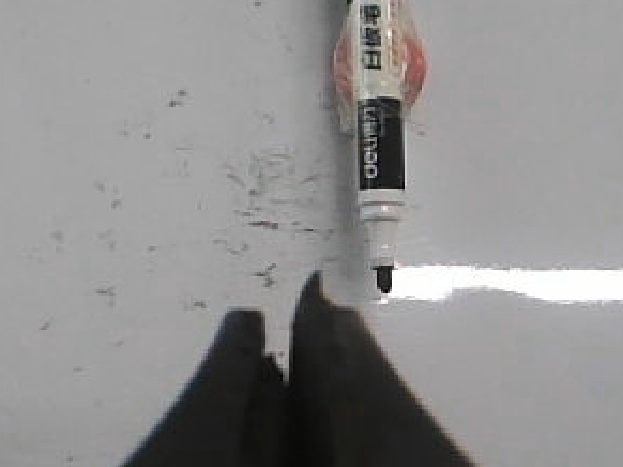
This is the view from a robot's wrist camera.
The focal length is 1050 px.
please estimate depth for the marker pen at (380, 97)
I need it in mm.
317 millimetres
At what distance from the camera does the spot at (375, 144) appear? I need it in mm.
314 millimetres
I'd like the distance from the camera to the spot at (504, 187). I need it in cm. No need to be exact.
34 centimetres
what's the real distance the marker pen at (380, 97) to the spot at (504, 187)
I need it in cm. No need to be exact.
5 centimetres
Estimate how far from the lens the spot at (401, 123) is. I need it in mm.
320 millimetres
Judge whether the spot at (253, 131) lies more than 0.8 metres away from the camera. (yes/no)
No
